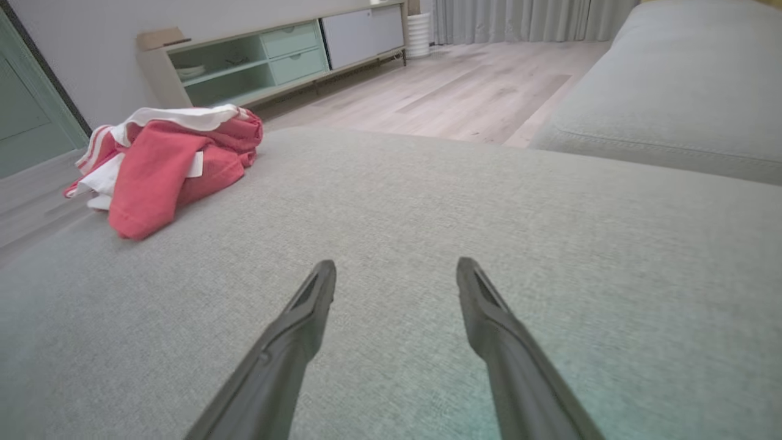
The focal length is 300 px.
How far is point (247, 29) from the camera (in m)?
1.753
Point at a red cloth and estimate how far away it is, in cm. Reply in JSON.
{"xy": [153, 188], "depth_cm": 27.9}
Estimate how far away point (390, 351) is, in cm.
14.6
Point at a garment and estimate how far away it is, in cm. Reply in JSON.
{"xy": [134, 165], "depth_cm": 28.3}
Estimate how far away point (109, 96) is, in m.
1.499
